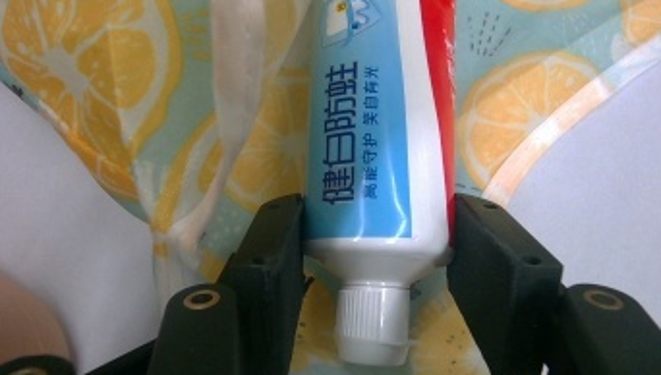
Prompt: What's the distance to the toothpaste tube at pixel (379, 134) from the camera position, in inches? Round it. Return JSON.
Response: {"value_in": 3}

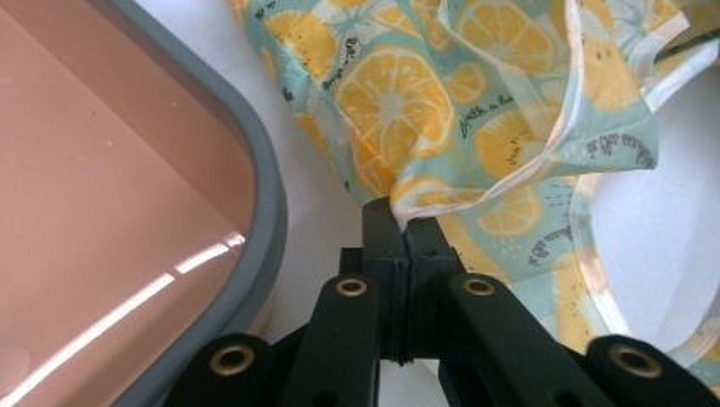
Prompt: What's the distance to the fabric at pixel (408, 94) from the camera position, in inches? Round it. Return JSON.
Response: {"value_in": 5}

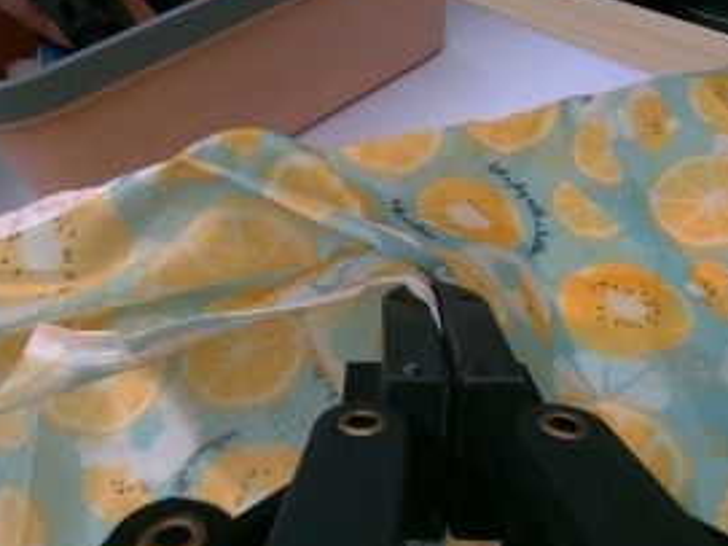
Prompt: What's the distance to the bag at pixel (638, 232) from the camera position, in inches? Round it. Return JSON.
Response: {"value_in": 9}

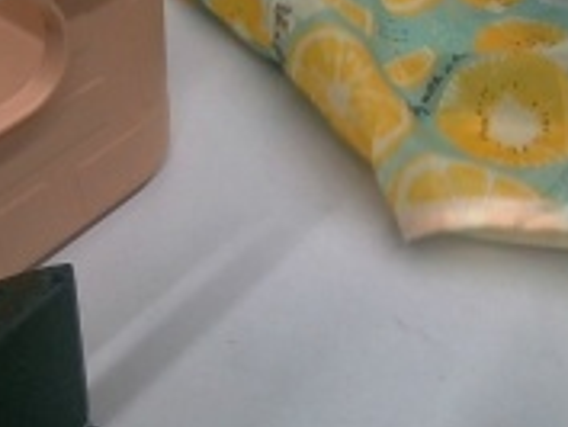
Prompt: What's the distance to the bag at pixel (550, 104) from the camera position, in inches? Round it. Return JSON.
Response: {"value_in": 8}

